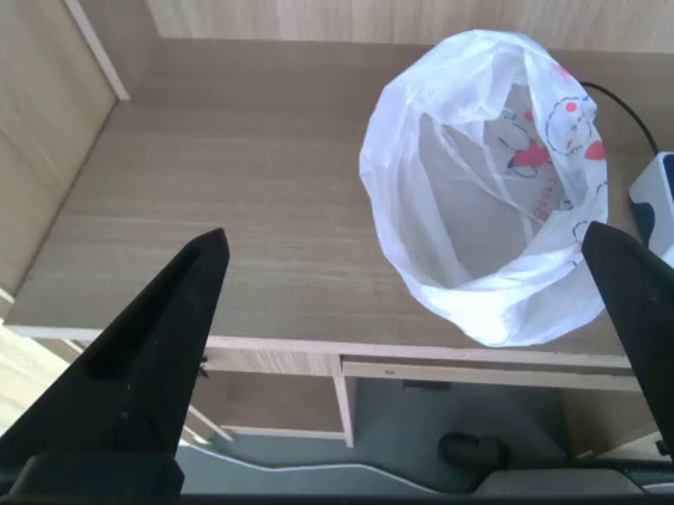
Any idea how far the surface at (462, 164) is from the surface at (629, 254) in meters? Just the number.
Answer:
0.460
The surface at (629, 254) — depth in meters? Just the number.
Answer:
0.102
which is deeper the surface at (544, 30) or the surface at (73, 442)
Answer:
surface at (544, 30)
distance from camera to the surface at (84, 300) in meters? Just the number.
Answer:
0.466
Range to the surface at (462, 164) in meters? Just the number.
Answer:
0.543
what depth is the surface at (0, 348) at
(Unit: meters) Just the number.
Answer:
0.547
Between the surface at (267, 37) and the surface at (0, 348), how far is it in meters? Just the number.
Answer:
0.530
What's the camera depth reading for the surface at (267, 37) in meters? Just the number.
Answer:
0.696
